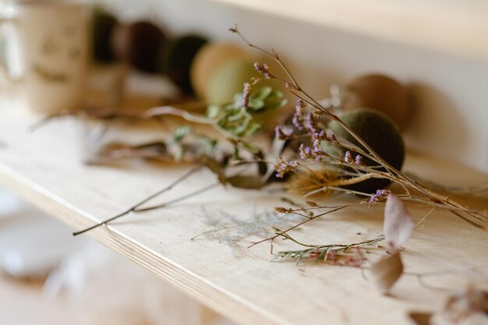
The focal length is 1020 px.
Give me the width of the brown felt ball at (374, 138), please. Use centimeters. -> 5.9 cm
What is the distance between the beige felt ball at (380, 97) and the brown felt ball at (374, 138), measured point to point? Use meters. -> 0.114 m
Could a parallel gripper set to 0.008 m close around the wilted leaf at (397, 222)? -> no
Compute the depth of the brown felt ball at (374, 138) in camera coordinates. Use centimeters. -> 74.0 cm
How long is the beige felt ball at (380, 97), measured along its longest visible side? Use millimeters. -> 59 mm
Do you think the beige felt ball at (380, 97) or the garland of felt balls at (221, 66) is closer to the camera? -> the beige felt ball
